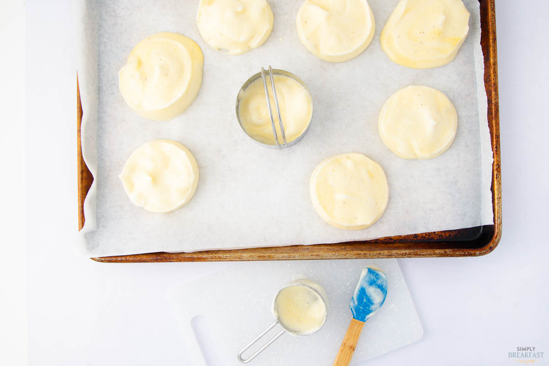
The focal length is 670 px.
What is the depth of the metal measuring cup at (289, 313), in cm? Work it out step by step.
Endpoints: (236, 356), (327, 315)
True size: about 11.4 cm
Apparent size = sqrt((327 - 236)^2 + (356 - 315)^2) = 100 px
Distance from the camera = focal length * true size / apparent size = 670 * 11.4 / 100 = 76.4 cm
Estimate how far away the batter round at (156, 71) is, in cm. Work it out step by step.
Endpoints: (161, 32), (161, 121)
True size: about 10.0 cm
Apparent size = 121 - 32 = 89 px
Distance from the camera = focal length * true size / apparent size = 670 * 10.0 / 89 = 75.3 cm
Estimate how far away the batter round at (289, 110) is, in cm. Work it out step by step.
Endpoints: (274, 69), (274, 146)
True size: about 8.7 cm
Apparent size = 146 - 69 = 77 px
Distance from the camera = focal length * true size / apparent size = 670 * 8.7 / 77 = 75.7 cm
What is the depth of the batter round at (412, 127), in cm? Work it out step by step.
Endpoints: (377, 123), (457, 123)
True size: about 8.9 cm
Apparent size = 457 - 377 = 80 px
Distance from the camera = focal length * true size / apparent size = 670 * 8.9 / 80 = 74.5 cm
